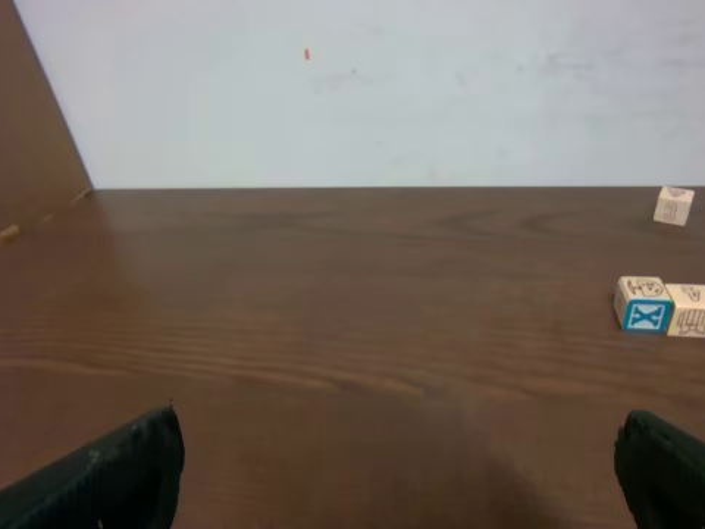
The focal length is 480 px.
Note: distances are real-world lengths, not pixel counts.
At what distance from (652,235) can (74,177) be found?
2.399 feet

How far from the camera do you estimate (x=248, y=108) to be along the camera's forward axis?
60.7 cm

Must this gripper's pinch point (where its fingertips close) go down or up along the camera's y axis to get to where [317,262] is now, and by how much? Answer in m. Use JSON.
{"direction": "up", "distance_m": 0.036}

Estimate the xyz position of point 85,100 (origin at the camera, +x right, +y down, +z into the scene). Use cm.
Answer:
(-34.4, -21.3, 65.4)

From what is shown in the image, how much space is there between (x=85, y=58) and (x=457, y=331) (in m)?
0.573

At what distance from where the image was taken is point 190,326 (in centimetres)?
41.3

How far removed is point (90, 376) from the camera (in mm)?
375

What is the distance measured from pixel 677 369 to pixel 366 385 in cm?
21.3

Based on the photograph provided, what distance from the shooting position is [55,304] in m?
0.470

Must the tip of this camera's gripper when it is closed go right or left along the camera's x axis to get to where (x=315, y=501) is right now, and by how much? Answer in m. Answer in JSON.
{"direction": "left", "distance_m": 0.028}

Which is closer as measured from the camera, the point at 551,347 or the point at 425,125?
the point at 551,347

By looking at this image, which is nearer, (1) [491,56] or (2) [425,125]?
(1) [491,56]

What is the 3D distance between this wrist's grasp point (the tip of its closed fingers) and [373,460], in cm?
20.0

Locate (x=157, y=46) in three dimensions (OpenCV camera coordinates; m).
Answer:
(-0.230, -0.261, 0.592)

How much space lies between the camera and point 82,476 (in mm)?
71

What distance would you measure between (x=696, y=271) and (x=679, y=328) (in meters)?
0.105

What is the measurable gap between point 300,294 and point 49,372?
199 mm

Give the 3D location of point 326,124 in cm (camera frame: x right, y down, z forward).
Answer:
(-3.0, -17.3, 59.5)

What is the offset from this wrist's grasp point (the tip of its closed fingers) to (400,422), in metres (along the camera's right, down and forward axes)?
(0.022, 0.066, 0.204)

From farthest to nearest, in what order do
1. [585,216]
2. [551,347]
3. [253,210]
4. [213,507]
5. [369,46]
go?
[253,210] → [369,46] → [585,216] → [551,347] → [213,507]

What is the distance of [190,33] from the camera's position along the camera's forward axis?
57.5cm

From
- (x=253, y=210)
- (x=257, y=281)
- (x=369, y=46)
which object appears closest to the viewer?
(x=257, y=281)

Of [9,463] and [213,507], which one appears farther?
[9,463]

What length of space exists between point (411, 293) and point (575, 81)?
1.018 ft

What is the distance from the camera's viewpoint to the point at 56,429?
0.334 meters

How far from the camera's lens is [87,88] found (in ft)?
2.112

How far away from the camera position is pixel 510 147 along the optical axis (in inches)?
21.90
